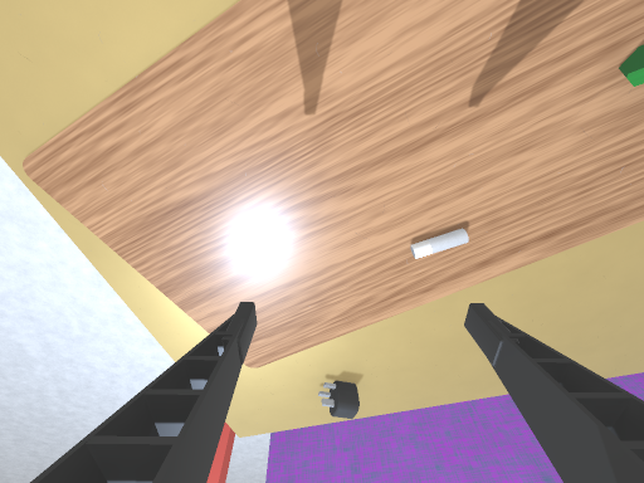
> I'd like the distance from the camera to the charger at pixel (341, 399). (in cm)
34.4 centimetres.
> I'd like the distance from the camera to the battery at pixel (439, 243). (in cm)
24.2 centimetres.
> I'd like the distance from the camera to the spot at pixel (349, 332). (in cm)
31.9 centimetres.
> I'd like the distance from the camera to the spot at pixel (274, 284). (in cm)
27.4 centimetres.
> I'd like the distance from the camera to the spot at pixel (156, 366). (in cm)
155.5 centimetres.
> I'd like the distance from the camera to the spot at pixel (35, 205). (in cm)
101.2 centimetres.
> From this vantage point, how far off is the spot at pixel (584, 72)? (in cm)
18.7 centimetres.
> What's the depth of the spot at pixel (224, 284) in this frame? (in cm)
27.1 centimetres.
